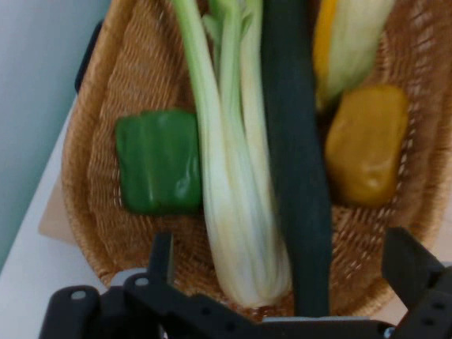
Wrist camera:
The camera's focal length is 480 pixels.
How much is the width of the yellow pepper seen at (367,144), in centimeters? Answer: 5.0 centimeters
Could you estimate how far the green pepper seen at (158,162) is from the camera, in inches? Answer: 13.6 inches
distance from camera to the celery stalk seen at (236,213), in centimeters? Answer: 33.7 centimeters
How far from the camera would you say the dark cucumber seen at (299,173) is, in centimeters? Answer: 32.8 centimeters
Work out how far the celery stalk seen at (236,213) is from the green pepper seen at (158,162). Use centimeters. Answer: 6.8 centimeters
